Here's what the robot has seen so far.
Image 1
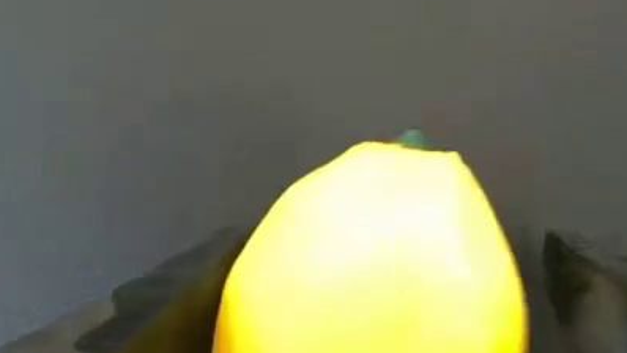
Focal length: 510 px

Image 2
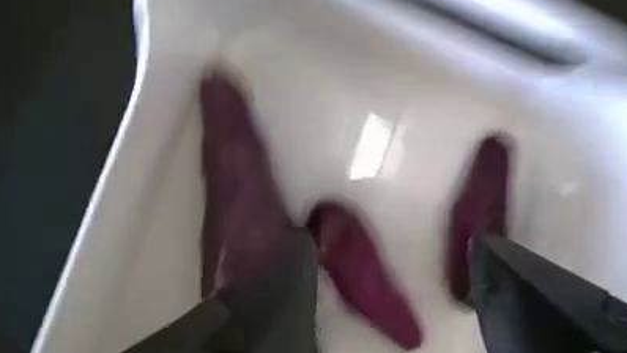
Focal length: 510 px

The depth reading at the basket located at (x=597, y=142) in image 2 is 0.178 m.
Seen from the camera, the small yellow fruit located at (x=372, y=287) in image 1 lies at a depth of 0.079 m.
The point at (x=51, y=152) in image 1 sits 0.116 m from the camera.
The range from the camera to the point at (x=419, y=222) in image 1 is 0.082 m.
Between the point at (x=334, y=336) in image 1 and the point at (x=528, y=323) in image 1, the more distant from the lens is the point at (x=528, y=323) in image 1.
